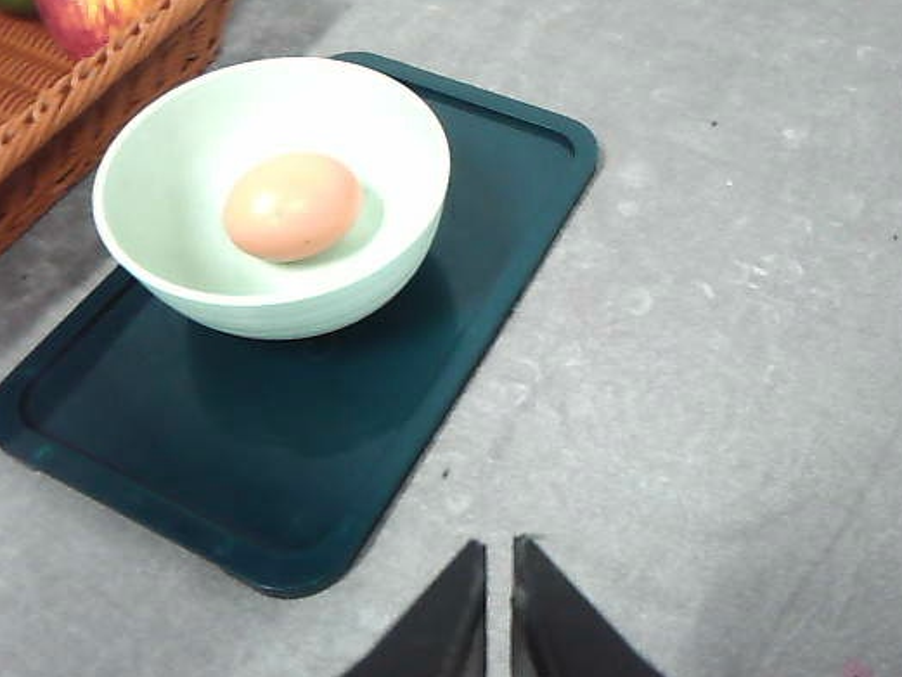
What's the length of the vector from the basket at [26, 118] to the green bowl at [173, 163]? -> About 59 mm
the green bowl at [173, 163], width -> About 128 mm
